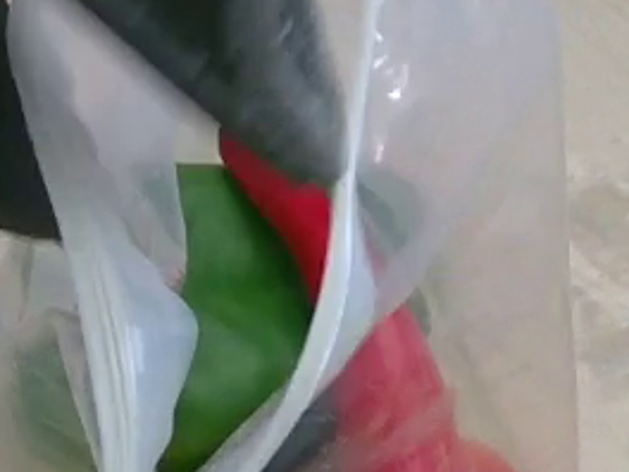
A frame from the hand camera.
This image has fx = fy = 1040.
Question: Do you think the surface at (606, 408) or the surface at (251, 125) is closer to the camera?
Answer: The surface at (251, 125).

Question: Please report how much more distance separates the camera from the surface at (611, 251) than from the surface at (256, 29).
Answer: About 13 in.

Question: What is the distance between the surface at (256, 29) and the surface at (570, 325), measured point to point?
Answer: About 12 in.

Question: Please tell me whether the surface at (175, 48) or the surface at (587, 10) is farther from the camera.
Answer: The surface at (587, 10).

Question: If I'm looking through this camera, how far away is the surface at (570, 325)?
Answer: About 15 in.

